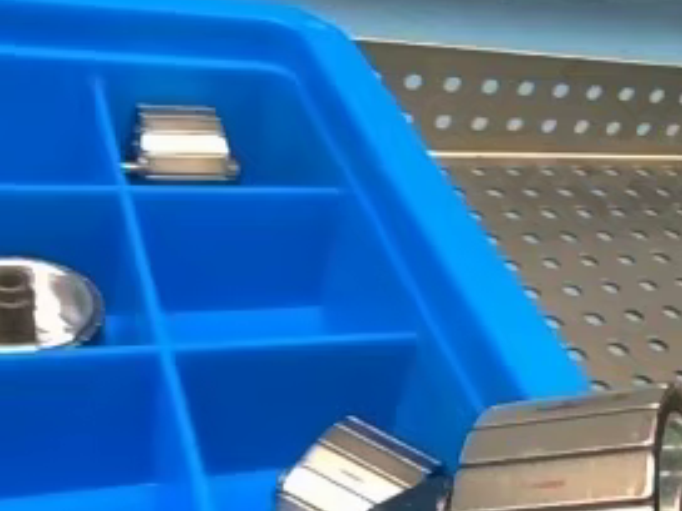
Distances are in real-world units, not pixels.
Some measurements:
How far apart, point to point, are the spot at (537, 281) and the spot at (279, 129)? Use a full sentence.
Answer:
The straight-line distance between the spot at (537, 281) and the spot at (279, 129) is 9.5 cm.
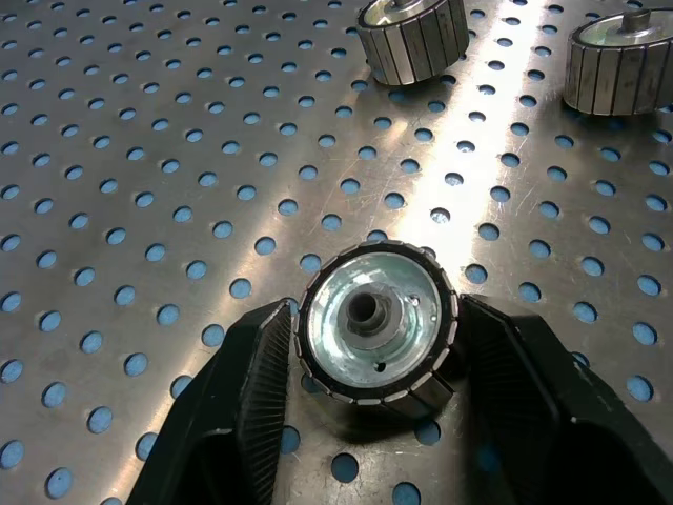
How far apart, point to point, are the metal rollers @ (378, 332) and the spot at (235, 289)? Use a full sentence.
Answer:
The straight-line distance between the metal rollers @ (378, 332) and the spot at (235, 289) is 5.0 cm.
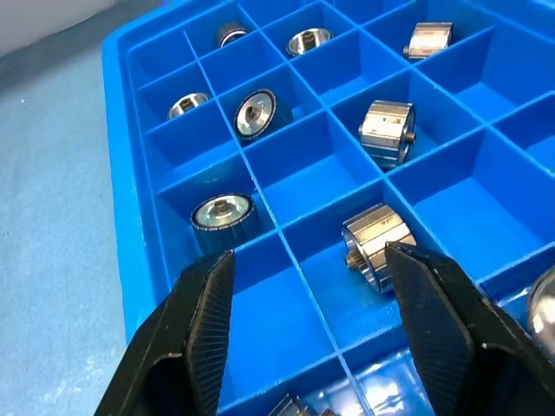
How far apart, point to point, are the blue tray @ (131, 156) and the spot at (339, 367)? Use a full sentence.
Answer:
The straight-line distance between the blue tray @ (131, 156) and the spot at (339, 367) is 14.8 cm.
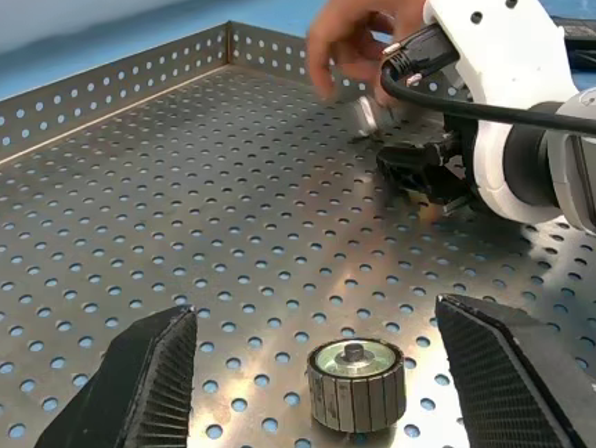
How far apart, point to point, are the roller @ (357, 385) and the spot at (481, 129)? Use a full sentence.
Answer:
The straight-line distance between the roller @ (357, 385) and the spot at (481, 129) is 14.3 cm.
